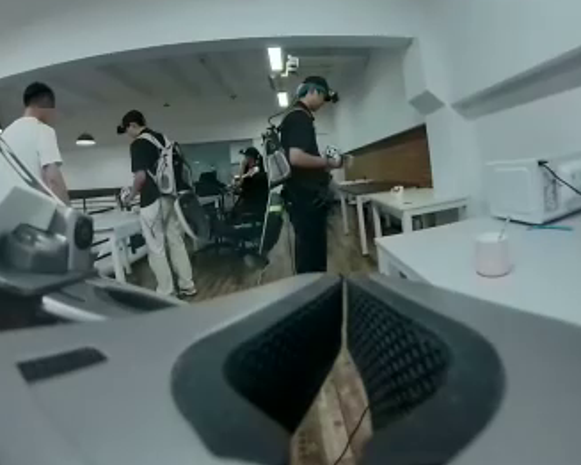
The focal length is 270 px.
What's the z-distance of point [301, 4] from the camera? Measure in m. 1.599
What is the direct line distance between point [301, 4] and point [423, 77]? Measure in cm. 117.6
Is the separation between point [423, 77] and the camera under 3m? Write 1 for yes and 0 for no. 1
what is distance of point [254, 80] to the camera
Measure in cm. 523.7
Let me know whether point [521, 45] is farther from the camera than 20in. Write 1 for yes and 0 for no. 1
